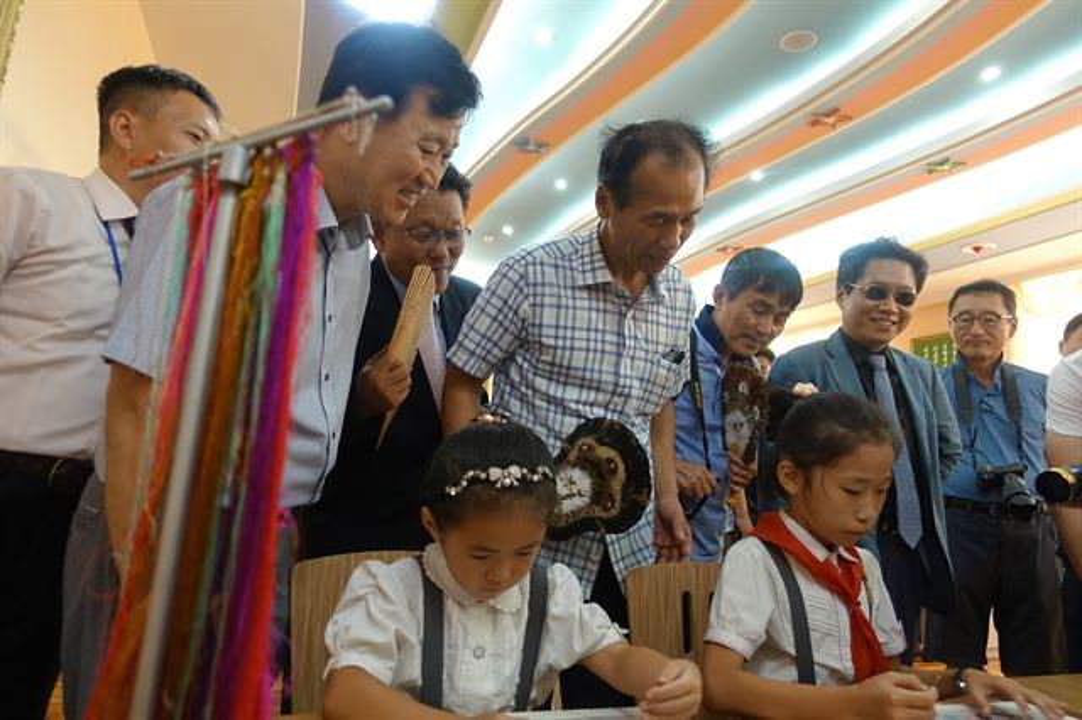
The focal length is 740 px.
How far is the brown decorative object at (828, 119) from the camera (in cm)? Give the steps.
Edges: (809, 125), (850, 113)
Real size ≈ 30.1 cm
Size in pixels = √((850 − 809)² + (125 − 113)²) = 43 px
Depth = focal length × real size / size in pixels = 740 × 30.1 / 43 = 518.0 cm
